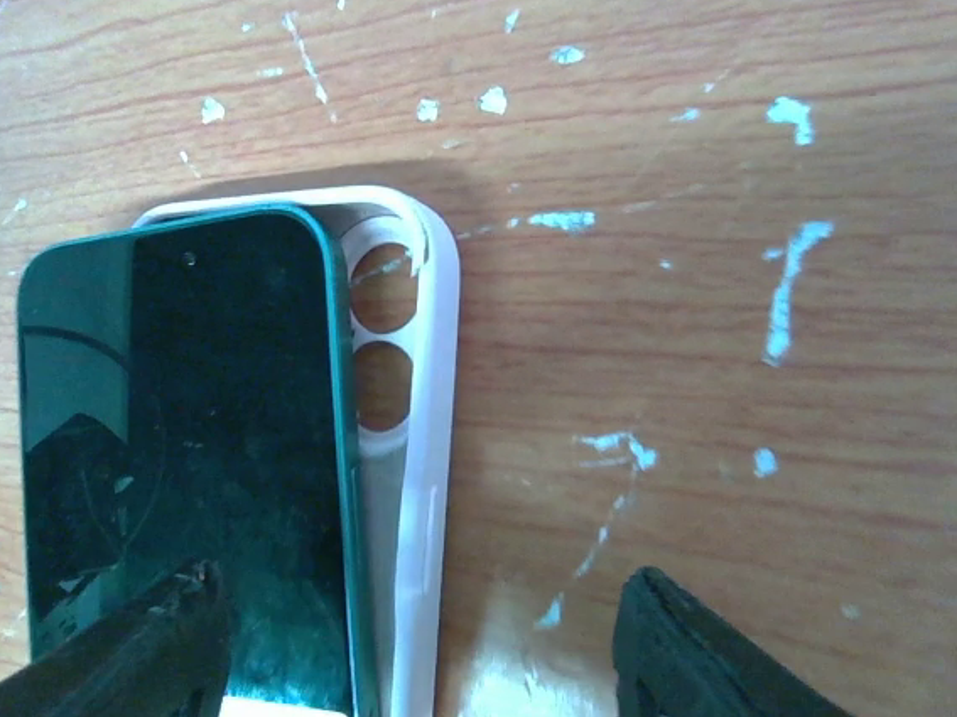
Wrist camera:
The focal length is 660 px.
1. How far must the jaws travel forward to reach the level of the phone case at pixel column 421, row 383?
That'd be 0.025 m.
